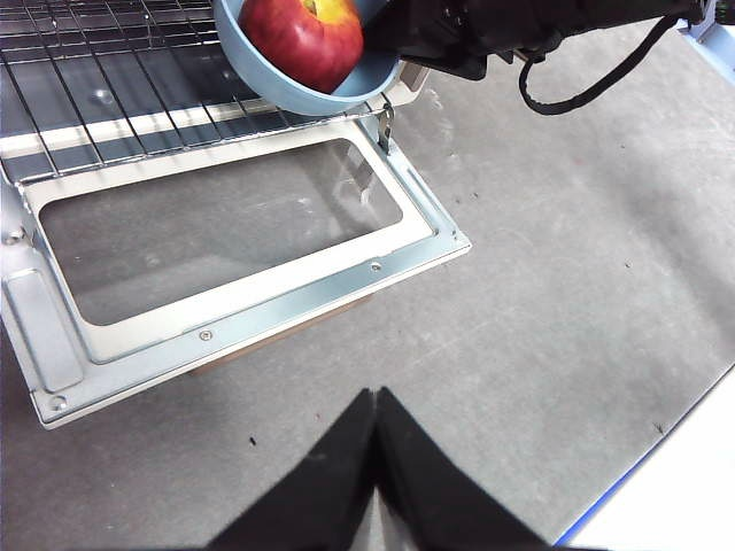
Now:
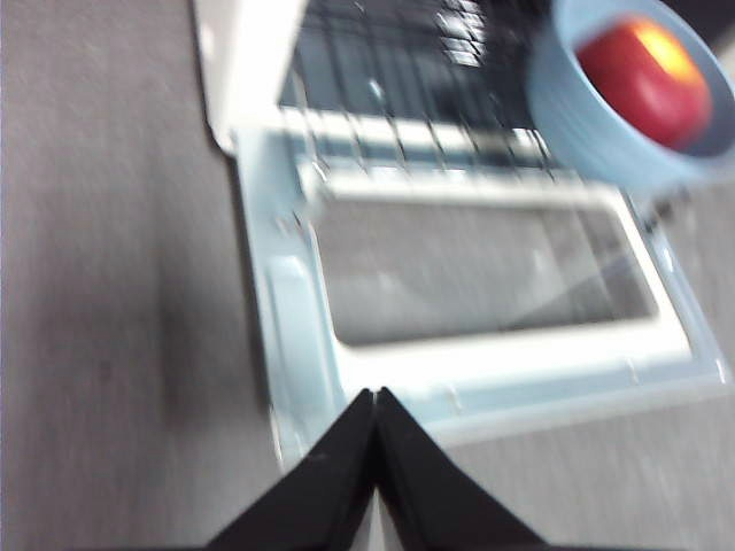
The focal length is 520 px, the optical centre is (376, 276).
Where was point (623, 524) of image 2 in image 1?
[408, 383]
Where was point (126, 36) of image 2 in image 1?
out of view
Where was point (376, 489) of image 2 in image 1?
on the gripper
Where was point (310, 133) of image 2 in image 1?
[25, 152]
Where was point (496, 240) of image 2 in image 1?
[258, 193]
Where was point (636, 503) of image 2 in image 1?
[419, 364]
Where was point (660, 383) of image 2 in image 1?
[402, 265]
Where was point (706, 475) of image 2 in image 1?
[481, 325]
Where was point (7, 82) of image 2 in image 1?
out of view
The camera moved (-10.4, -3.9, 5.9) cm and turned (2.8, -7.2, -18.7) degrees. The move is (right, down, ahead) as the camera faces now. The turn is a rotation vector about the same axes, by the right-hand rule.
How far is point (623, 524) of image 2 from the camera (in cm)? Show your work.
Match in image 1: (408, 383)
Lens distortion: small
Without the rotation = (408, 383) rotated by (-2.8, 7.2, 18.7) degrees = (433, 426)
Shift in x = 433 - 623 = -190 px
Pixels from centre = 433 - 376 = 57 px
Depth = (focal length * move right - pixels from centre * move ahead) / shift = (520 * (-10.4) - 57 * 5.9) / (-190) = (-5408 - 336.3) / (-190) = -5744.3 / (-190) = 30.2 cm
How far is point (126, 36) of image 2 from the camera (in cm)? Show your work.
Match in image 1: out of view, so can't triangulate
Depth: about 32.6 cm
